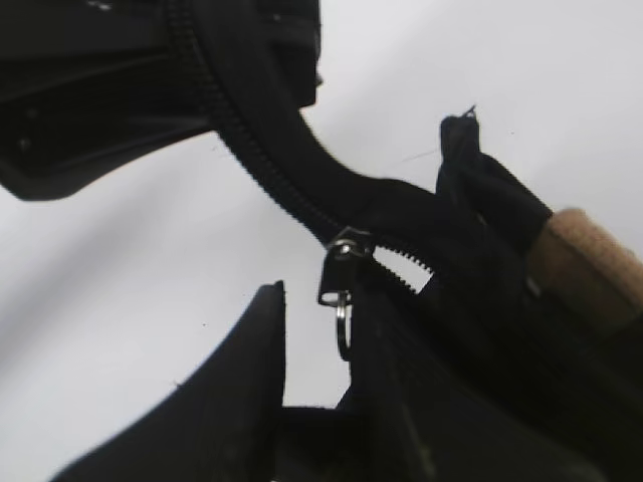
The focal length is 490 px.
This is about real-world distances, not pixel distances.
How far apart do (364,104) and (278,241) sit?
104 mm

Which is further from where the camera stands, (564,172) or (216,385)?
(564,172)

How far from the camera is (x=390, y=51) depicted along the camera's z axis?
326 mm

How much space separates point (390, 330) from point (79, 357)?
280 mm

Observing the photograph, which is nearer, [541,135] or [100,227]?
[541,135]

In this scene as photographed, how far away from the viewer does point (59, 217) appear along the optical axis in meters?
0.357

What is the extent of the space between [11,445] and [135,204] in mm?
165

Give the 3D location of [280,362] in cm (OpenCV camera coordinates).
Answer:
(-0.9, 2.9, 10.4)

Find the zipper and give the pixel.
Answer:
(339, 276)

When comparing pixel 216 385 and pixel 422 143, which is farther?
pixel 422 143

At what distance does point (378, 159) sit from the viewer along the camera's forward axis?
30.0 cm

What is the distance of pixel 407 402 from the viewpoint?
0.072m

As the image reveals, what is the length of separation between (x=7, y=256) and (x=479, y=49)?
1.157 feet

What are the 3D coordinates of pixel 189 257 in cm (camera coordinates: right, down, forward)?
(-8.6, 2.2, 31.4)

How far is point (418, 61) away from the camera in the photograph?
317mm

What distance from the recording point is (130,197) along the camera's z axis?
34.6cm

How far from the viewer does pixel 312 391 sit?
26.0cm

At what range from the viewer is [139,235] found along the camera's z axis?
33.1 cm
